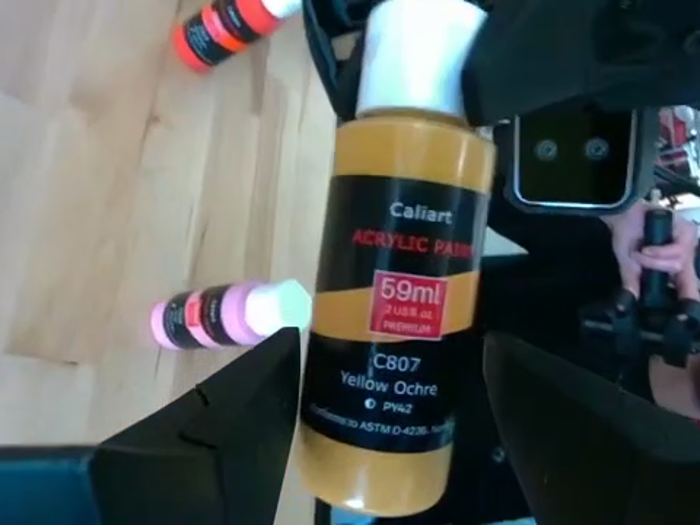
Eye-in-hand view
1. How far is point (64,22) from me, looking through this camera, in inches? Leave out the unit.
10.1
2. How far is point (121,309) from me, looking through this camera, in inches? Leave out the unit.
10.3
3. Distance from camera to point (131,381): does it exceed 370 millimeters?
No.
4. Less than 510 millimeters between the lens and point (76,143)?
Yes.
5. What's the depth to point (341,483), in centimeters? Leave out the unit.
9.1
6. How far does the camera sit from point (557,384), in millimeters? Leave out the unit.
76
